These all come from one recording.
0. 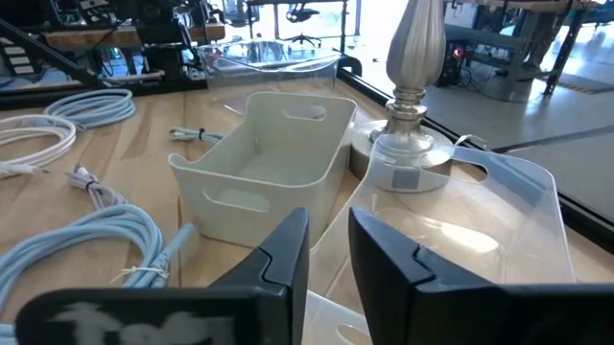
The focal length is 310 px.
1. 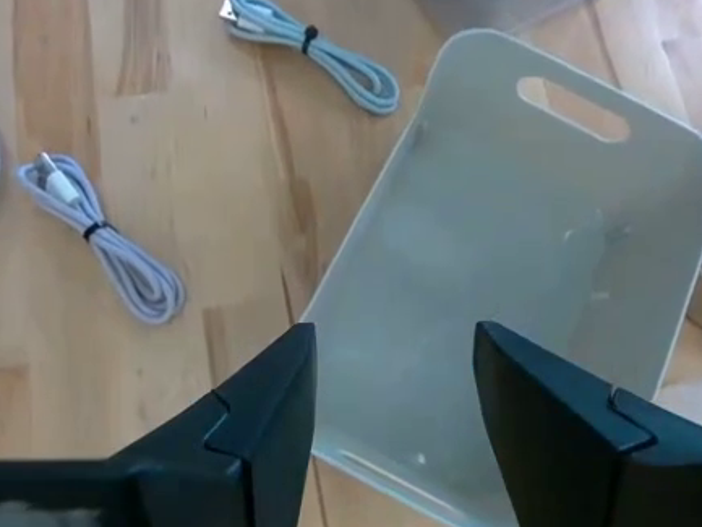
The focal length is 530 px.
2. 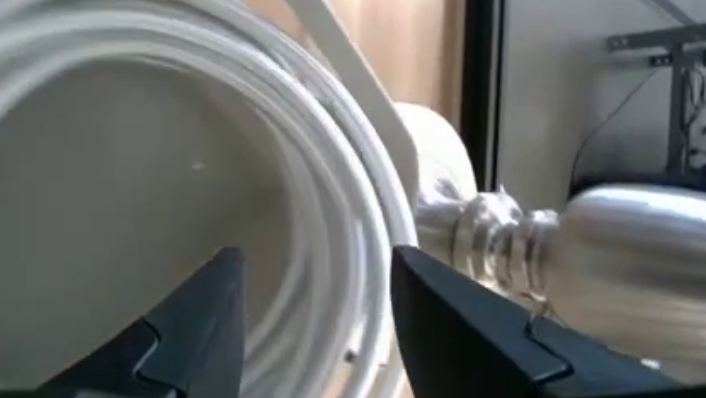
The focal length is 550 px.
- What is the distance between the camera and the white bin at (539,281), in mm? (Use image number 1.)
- 290 mm
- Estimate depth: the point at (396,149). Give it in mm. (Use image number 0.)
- 357 mm
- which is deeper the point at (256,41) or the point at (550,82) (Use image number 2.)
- the point at (550,82)
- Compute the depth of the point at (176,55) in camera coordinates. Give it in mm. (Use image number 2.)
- 152 mm
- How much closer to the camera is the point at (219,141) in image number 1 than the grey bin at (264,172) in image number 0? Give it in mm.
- 91 mm
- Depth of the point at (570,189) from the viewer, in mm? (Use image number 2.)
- 2590 mm
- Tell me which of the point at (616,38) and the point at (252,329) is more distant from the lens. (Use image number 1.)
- the point at (616,38)
